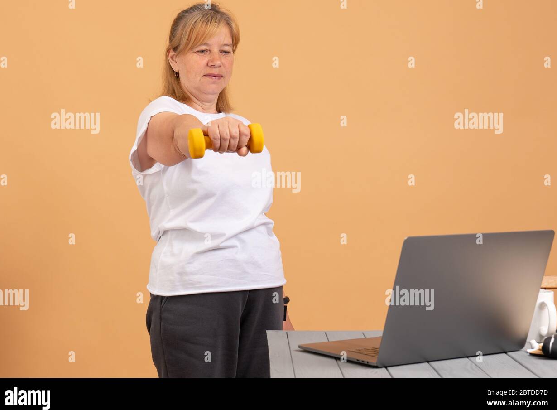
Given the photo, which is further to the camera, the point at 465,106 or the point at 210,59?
the point at 465,106

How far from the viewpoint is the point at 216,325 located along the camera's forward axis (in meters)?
1.36

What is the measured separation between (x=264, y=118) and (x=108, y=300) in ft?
3.45

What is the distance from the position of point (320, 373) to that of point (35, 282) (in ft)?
6.78

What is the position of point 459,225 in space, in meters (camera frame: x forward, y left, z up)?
(2.91, -0.82, -0.09)

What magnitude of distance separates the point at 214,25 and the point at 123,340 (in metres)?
1.80

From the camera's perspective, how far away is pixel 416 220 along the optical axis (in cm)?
291

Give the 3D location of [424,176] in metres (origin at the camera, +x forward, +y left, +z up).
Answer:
(2.91, -0.66, 0.13)

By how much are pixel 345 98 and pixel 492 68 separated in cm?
69

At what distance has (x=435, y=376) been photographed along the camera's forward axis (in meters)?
1.03

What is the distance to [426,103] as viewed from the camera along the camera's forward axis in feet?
9.53

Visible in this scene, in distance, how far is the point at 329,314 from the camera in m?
2.88

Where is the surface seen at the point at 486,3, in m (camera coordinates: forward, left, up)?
(2.91, -0.94, 0.91)

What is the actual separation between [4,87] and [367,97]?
1584mm

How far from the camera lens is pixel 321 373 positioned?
1037 millimetres

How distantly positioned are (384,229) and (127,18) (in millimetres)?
1473

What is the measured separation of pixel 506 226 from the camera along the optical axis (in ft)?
9.56

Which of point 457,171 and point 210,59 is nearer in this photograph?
point 210,59

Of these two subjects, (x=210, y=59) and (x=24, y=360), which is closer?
(x=210, y=59)

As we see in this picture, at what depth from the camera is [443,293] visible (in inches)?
41.6

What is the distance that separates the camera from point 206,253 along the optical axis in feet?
4.46
